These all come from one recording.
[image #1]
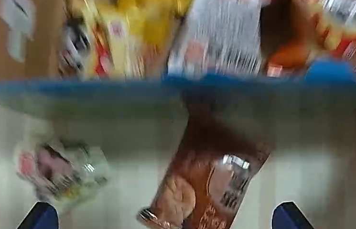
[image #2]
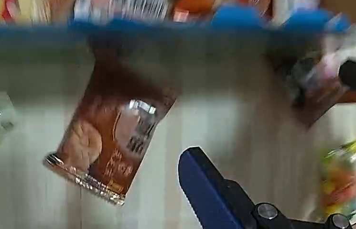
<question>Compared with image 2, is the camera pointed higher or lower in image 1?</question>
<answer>Higher.</answer>
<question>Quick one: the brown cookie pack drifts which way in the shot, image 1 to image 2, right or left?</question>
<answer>Left.</answer>
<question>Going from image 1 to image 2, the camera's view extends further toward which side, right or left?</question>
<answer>Right.</answer>
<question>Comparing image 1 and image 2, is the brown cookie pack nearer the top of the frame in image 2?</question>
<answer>Yes.</answer>
